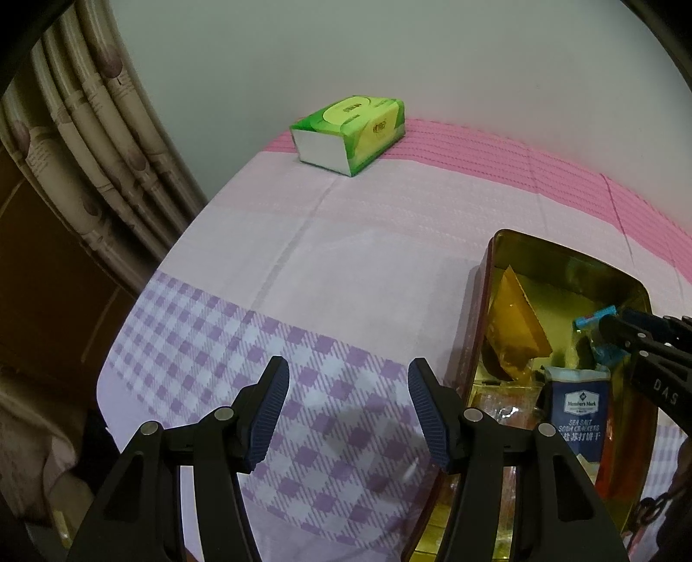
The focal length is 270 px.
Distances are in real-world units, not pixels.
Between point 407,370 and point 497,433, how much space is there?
0.374ft

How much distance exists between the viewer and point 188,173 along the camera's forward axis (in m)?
0.729

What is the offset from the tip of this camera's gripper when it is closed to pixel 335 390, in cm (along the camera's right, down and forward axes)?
(-0.8, 3.1, 4.5)

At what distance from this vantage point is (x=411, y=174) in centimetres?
28.3

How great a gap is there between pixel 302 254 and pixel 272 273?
3.3cm

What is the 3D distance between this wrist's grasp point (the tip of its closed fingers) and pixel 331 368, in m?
0.057

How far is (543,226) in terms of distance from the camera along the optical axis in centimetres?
22.0

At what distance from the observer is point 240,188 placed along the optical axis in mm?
323

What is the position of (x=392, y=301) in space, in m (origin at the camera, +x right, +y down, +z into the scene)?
(0.035, 0.005, 0.204)

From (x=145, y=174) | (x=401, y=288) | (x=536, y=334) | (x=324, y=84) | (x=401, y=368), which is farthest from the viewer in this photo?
(x=145, y=174)

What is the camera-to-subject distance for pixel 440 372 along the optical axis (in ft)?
0.562

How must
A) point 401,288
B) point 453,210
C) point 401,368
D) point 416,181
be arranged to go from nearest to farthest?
1. point 401,368
2. point 401,288
3. point 453,210
4. point 416,181

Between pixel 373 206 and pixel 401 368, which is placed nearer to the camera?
pixel 401 368

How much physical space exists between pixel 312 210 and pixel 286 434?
216 mm

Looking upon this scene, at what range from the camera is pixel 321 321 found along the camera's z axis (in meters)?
0.204

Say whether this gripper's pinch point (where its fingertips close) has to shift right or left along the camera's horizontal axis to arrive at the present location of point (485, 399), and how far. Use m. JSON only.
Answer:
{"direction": "right", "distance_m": 0.077}

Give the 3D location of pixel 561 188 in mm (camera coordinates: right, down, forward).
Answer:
(282, -141, 247)

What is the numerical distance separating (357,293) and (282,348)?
0.238ft

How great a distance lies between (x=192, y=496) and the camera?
140 millimetres

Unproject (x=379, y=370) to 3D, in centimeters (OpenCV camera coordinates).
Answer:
(2.2, 5.2, 17.8)

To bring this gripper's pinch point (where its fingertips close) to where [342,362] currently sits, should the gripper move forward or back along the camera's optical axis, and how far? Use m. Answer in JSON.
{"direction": "forward", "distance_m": 0.054}

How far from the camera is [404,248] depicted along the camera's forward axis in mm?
228

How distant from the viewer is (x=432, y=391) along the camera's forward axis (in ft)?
0.290

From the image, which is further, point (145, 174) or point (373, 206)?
point (145, 174)

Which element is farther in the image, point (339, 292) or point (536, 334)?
point (339, 292)

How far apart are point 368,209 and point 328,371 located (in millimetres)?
165

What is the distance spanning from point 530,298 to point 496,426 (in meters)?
0.165
